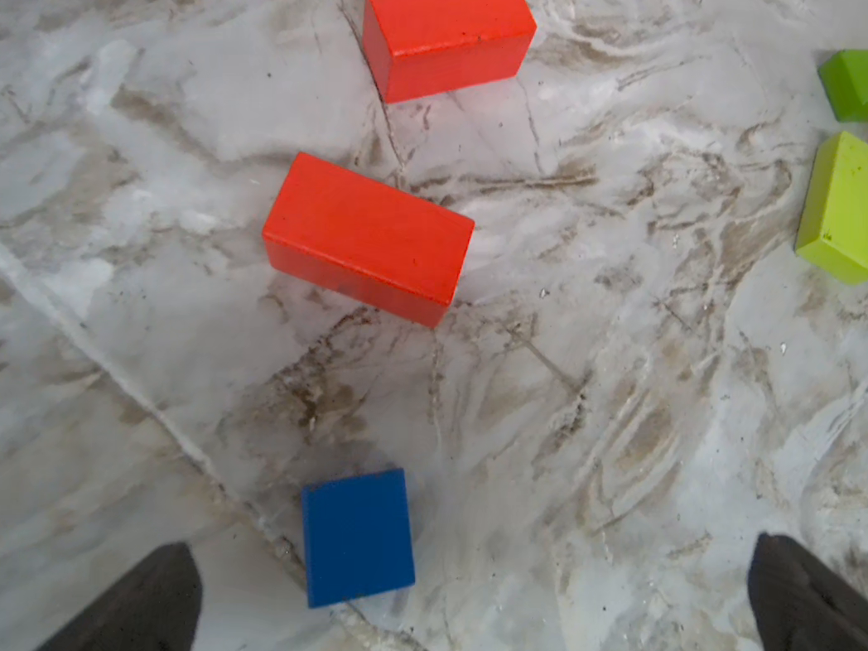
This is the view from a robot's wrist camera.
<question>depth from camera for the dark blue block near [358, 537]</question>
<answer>160 mm</answer>
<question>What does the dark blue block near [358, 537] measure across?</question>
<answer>30 mm</answer>
